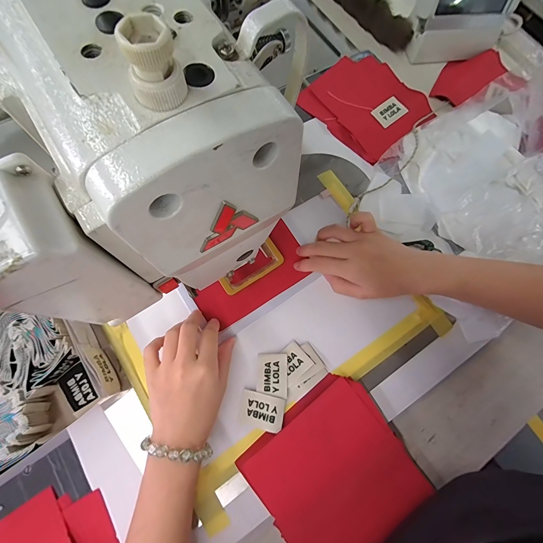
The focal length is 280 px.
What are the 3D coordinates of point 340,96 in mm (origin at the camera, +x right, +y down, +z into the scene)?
(110, -279, 447)

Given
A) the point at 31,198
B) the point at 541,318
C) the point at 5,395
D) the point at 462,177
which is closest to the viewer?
the point at 31,198

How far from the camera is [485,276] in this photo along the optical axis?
0.31 m

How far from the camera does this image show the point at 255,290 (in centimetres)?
35.3

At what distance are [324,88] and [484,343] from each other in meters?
0.43

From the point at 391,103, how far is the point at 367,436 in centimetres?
46.0

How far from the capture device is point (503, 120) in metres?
0.38

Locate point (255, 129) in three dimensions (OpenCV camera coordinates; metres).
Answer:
(-0.006, -0.056, 0.110)

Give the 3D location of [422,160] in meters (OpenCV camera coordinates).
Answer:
(0.209, -0.154, 0.396)

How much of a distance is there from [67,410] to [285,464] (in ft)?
0.78

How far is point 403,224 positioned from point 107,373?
40.5 centimetres

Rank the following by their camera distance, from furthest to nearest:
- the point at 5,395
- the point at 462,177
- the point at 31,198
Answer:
the point at 462,177 > the point at 5,395 > the point at 31,198

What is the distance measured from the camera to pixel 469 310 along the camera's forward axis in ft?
1.18

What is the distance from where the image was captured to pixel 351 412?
0.31 meters

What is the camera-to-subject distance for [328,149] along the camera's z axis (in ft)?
1.37

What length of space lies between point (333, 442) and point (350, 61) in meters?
0.56

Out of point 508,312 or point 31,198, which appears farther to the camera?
point 508,312

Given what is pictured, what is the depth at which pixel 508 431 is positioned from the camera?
1.165 ft

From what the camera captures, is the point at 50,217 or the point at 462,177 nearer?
the point at 50,217

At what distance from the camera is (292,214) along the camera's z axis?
0.38 metres

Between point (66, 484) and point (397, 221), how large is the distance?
1.601 feet

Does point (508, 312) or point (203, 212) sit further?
point (508, 312)

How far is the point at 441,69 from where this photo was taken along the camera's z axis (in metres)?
0.50
